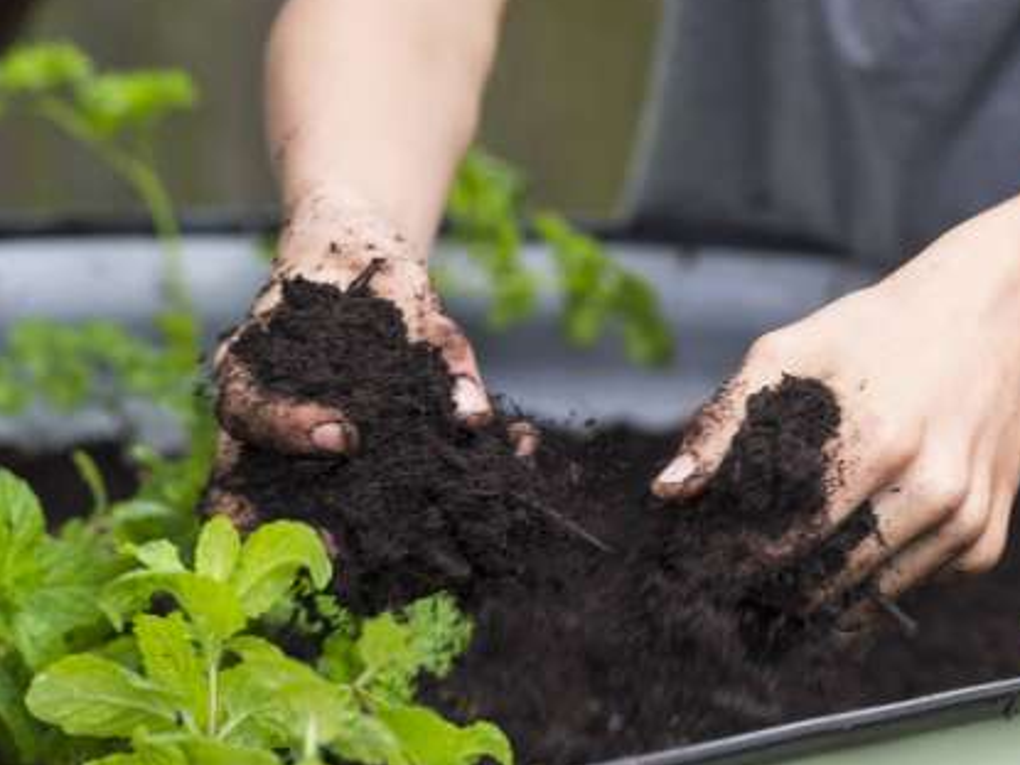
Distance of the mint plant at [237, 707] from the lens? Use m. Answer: 1.36 m
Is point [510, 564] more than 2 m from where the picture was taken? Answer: No
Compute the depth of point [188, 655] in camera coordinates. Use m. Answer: 1.37 m
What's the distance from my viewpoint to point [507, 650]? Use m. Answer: 1.51 m
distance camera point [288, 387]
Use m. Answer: 1.48 m
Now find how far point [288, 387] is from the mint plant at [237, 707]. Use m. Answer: 0.17 m
